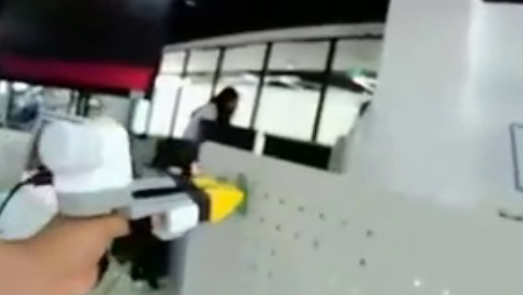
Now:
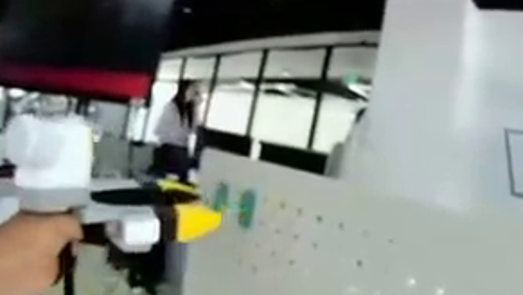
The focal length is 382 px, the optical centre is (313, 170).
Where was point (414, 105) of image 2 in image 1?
[419, 98]
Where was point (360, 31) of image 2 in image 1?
[364, 23]
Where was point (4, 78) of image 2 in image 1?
[6, 72]
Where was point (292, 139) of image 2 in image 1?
[295, 132]
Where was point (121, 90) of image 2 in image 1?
[122, 83]
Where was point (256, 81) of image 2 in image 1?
[260, 74]
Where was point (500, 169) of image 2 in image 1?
[505, 165]
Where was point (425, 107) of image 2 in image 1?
[429, 100]
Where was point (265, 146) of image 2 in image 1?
[268, 139]
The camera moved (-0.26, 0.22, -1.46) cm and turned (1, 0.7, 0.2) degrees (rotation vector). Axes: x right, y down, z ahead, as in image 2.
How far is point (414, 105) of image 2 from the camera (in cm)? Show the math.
Match in image 1: (419, 98)
Lens distortion: small
Corrected for the turn = (419, 98) rotated by (-1, -0.7, -0.2) degrees = (413, 105)
Shift in x = 413 - 414 = -1 px, too small to triangulate
Estimated depth ≈ 272.0 cm
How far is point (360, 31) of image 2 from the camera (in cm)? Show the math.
Match in image 1: (364, 23)
Lens distortion: too large to triangulate
Estimated depth ≈ 381.1 cm
